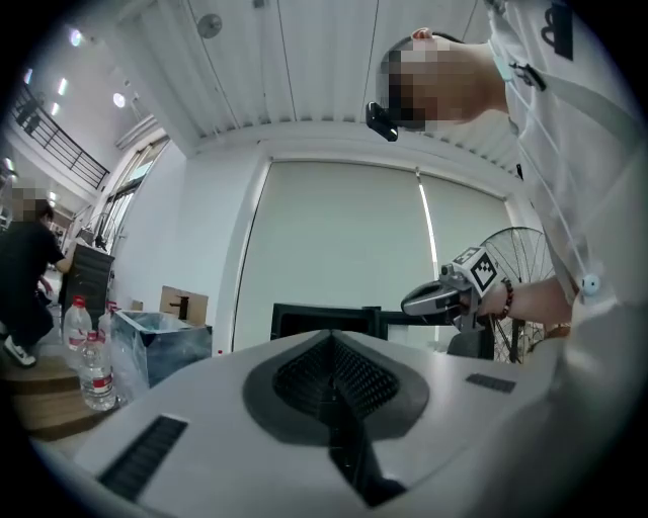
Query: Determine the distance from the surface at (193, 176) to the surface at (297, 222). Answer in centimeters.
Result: 142.2 cm
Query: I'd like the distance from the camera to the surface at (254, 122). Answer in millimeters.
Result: 1364 mm
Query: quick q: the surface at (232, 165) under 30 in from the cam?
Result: nope
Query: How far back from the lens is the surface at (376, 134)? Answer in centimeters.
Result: 137.5 cm
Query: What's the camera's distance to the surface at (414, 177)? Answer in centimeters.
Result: 154.8 cm
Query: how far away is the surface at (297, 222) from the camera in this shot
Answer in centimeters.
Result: 137.4 cm
